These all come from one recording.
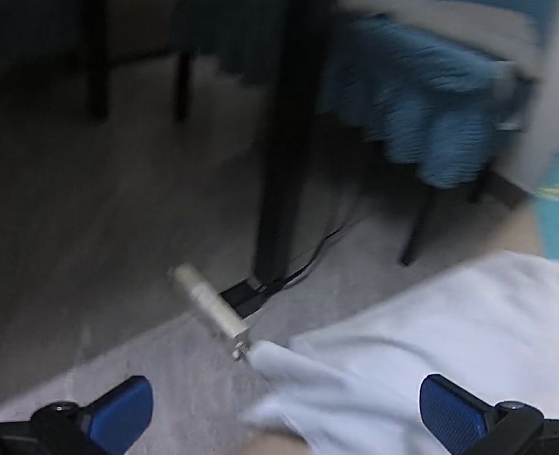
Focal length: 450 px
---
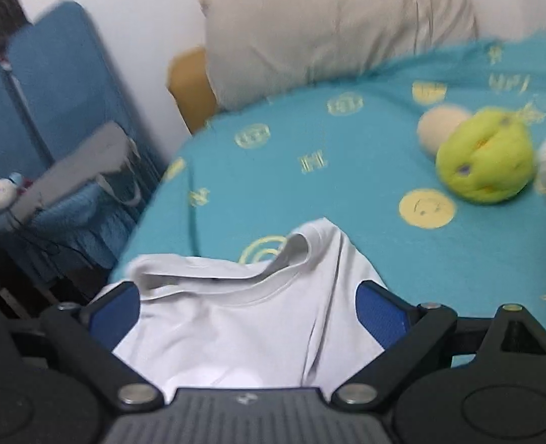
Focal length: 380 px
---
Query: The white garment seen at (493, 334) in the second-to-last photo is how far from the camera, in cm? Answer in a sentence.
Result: The distance between the lens and the white garment seen at (493, 334) in the second-to-last photo is 22.3 centimetres.
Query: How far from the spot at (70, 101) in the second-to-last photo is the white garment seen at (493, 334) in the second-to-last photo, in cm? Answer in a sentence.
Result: The spot at (70, 101) in the second-to-last photo lies at a distance from the white garment seen at (493, 334) in the second-to-last photo of about 136.3 centimetres.
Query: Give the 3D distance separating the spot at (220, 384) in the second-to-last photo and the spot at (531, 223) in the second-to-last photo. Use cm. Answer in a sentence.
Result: The real-world distance between the spot at (220, 384) in the second-to-last photo and the spot at (531, 223) in the second-to-last photo is approximately 47.2 centimetres.
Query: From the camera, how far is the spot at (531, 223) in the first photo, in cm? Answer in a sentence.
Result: The estimated depth of the spot at (531, 223) in the first photo from the camera is 35.4 centimetres.
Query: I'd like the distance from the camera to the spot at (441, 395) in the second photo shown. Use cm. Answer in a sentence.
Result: The estimated depth of the spot at (441, 395) in the second photo shown from the camera is 5.6 centimetres.
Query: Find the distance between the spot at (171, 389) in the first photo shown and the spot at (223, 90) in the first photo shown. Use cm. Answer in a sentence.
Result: Between the spot at (171, 389) in the first photo shown and the spot at (223, 90) in the first photo shown, the distance is 102.1 centimetres.
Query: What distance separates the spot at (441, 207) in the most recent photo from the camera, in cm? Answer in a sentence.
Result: Measured from the camera, the spot at (441, 207) in the most recent photo is 40.7 centimetres away.
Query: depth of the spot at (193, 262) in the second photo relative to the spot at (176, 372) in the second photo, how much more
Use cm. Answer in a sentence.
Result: Compared with the spot at (176, 372) in the second photo, the spot at (193, 262) in the second photo is farther from the lens by 9.9 centimetres.
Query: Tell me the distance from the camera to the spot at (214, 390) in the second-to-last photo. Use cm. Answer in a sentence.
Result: Measured from the camera, the spot at (214, 390) in the second-to-last photo is 61.9 centimetres away.
